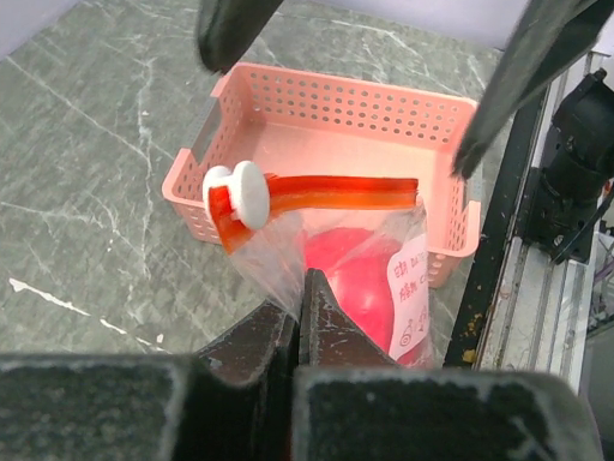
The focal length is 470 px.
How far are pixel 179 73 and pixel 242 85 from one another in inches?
6.34

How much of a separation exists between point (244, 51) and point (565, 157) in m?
0.469

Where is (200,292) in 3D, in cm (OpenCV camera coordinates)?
(-10.6, 6.2, 47.9)

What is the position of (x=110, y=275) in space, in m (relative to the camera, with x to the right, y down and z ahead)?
(-0.201, 0.046, 0.490)

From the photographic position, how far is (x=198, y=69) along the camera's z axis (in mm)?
673

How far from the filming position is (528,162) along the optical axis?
58.1cm

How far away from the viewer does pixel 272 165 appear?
568 millimetres

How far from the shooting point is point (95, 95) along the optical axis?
25.32 inches

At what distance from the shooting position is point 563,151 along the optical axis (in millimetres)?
500

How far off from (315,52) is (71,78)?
0.349 meters

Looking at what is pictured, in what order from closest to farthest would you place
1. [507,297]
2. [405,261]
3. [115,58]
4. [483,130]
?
[483,130], [405,261], [507,297], [115,58]

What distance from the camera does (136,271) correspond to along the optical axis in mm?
492

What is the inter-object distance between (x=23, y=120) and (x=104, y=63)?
141 mm

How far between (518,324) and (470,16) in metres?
0.516

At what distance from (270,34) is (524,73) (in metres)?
0.690

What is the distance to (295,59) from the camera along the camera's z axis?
0.687 m

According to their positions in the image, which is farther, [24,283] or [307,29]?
[307,29]

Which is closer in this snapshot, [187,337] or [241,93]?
[187,337]

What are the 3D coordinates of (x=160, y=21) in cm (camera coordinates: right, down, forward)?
(-23.1, -33.0, 74.0)

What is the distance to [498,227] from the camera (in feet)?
1.757

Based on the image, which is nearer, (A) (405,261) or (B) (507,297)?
(A) (405,261)

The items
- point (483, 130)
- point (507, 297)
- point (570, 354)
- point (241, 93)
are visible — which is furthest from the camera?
point (241, 93)

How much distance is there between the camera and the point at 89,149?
0.588 meters
